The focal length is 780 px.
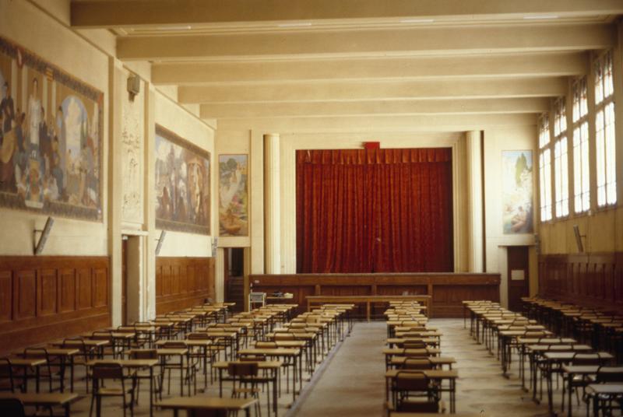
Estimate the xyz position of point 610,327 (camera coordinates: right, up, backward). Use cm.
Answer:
(643, -255, -1678)

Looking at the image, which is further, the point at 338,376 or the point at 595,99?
the point at 595,99

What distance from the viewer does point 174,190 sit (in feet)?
87.1

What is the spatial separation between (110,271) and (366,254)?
17.1 m

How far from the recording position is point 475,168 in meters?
32.0

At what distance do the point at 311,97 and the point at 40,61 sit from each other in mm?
11845

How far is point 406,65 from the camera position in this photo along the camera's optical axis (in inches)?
925

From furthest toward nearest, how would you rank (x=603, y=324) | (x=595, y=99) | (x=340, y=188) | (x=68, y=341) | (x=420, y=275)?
(x=340, y=188) → (x=420, y=275) → (x=595, y=99) → (x=603, y=324) → (x=68, y=341)

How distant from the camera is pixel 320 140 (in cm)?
3356

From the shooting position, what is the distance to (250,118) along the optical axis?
105ft

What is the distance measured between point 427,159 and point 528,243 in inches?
228

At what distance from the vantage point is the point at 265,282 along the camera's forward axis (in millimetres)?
30359

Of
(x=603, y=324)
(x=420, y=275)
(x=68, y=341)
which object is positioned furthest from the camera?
(x=420, y=275)

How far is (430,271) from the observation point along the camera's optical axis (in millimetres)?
34625

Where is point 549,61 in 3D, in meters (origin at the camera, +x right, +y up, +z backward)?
(7.18, 4.45, -23.53)

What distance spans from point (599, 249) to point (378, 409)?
1297 cm

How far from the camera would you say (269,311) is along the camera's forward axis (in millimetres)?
21562

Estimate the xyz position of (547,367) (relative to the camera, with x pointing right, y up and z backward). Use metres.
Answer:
(3.69, -2.49, -12.20)

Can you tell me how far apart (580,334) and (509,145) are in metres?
11.7

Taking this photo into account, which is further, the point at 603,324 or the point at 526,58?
the point at 526,58

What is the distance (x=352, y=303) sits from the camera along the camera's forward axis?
2977 cm

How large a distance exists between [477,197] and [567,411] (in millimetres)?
20813

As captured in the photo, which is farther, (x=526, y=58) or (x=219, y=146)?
(x=219, y=146)
